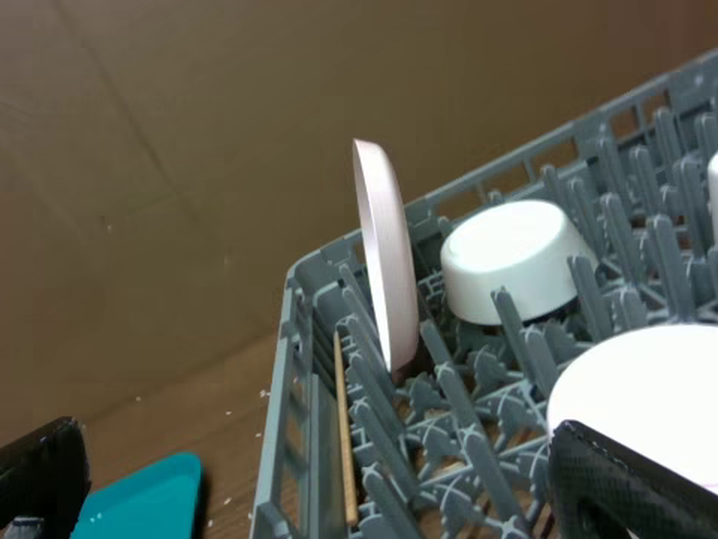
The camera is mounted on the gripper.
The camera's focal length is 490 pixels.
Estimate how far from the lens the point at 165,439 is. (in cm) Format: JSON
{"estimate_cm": 54.0}
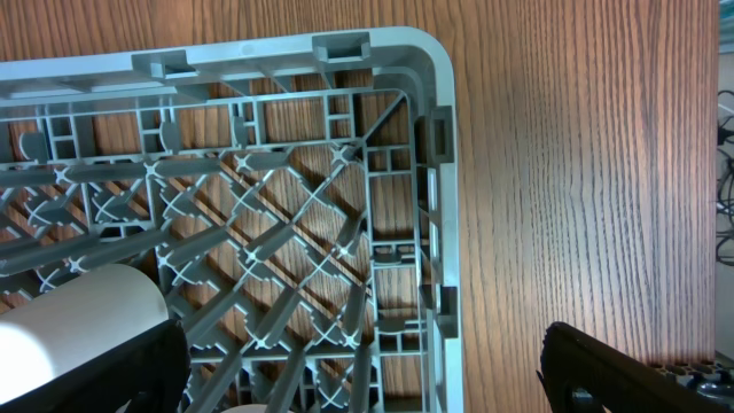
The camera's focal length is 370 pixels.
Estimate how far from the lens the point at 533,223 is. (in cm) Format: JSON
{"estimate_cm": 29.7}
